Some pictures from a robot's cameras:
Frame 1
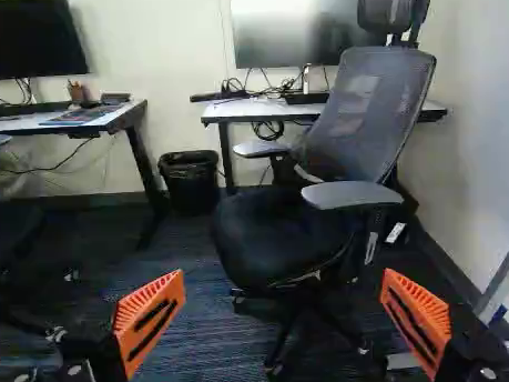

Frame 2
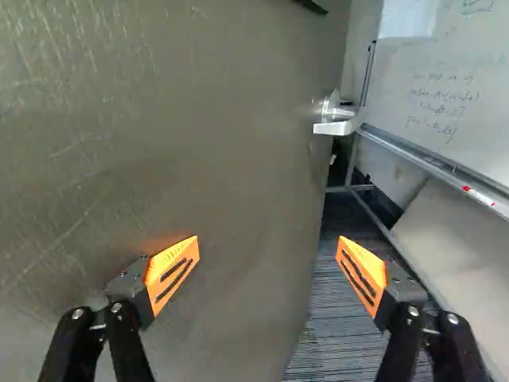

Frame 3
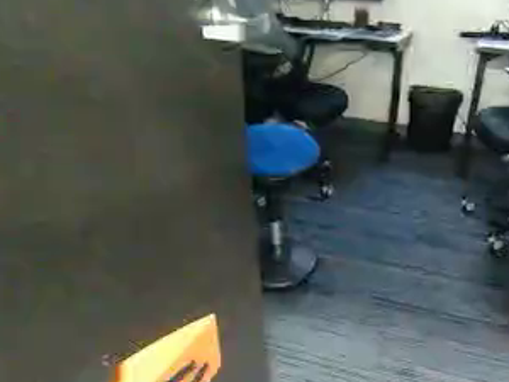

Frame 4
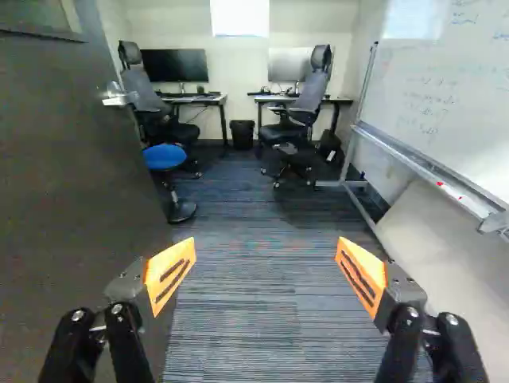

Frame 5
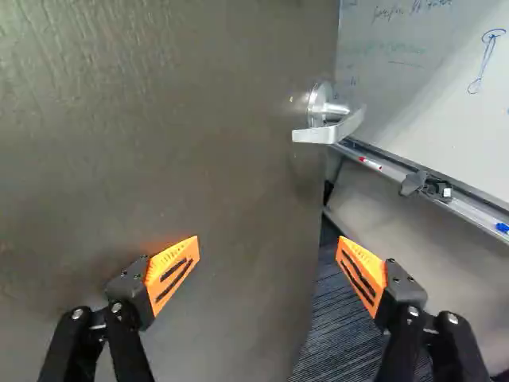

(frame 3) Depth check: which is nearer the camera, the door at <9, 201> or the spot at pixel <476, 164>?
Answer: door at <9, 201>
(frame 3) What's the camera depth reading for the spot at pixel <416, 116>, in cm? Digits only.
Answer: 270
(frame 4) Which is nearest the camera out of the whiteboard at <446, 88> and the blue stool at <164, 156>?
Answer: whiteboard
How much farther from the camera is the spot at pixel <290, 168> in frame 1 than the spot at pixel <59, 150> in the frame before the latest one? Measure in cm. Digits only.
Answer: 67
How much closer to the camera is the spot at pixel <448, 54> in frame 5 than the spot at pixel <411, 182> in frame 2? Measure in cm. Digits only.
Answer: 89
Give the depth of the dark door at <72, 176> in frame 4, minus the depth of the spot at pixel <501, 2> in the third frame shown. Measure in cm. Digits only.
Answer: -194
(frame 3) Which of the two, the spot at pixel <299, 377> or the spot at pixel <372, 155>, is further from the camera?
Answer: spot at pixel <372, 155>
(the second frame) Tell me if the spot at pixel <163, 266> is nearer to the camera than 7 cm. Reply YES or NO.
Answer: NO
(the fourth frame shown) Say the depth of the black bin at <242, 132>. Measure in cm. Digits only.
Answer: 286
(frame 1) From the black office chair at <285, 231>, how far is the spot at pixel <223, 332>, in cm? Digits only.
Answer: 59
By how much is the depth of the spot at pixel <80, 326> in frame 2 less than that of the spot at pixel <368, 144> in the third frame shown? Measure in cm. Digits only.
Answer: 278
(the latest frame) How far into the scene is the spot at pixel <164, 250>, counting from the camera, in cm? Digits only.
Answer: 15
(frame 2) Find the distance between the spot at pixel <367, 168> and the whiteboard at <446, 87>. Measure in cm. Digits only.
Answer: 128
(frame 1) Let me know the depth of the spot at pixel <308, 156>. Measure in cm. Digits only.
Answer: 96
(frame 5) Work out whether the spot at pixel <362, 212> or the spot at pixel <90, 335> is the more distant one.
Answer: spot at pixel <362, 212>
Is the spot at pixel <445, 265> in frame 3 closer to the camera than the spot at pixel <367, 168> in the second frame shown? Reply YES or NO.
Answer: YES
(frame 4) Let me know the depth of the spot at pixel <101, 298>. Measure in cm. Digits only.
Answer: 50
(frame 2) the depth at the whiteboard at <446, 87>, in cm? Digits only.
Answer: 80
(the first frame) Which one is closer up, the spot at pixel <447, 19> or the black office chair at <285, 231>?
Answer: black office chair at <285, 231>
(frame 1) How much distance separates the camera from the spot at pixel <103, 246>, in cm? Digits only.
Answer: 169
